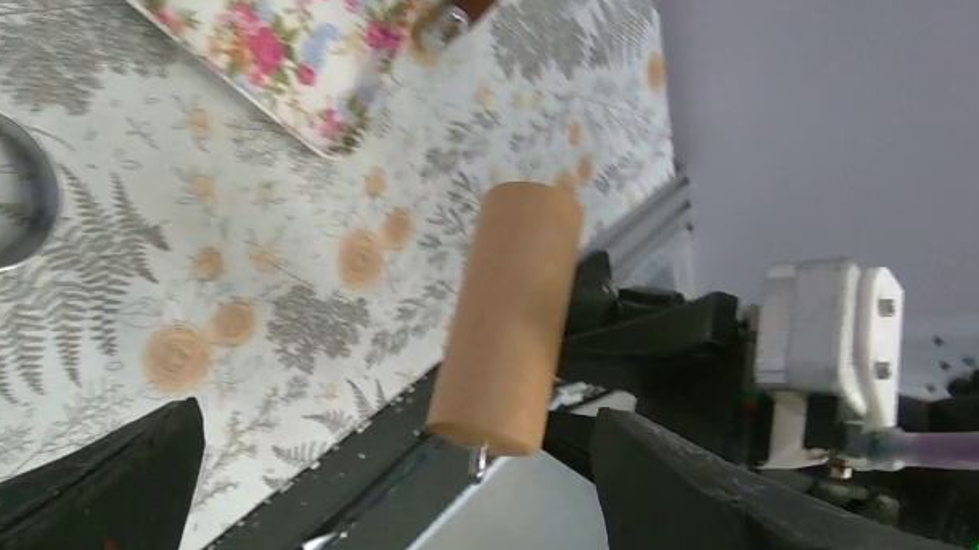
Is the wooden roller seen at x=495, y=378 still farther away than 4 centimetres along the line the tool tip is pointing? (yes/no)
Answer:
yes
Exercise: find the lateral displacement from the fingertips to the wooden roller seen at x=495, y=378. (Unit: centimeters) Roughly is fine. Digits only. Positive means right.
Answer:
+3
